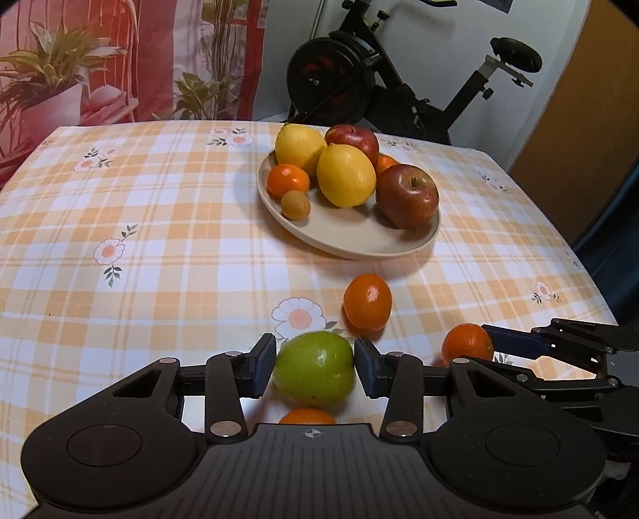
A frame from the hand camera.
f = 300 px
Measured from the camera, the farther of the surface at (477, 124) and the surface at (395, 357) is the surface at (477, 124).
Taking depth into account, the surface at (395, 357) and the surface at (129, 206) are 27.9 cm apart.
Comparing the surface at (260, 276) with the surface at (534, 144), the nearer to the camera is the surface at (260, 276).
The z-distance from the camera to the surface at (550, 191) is 64.6 cm.
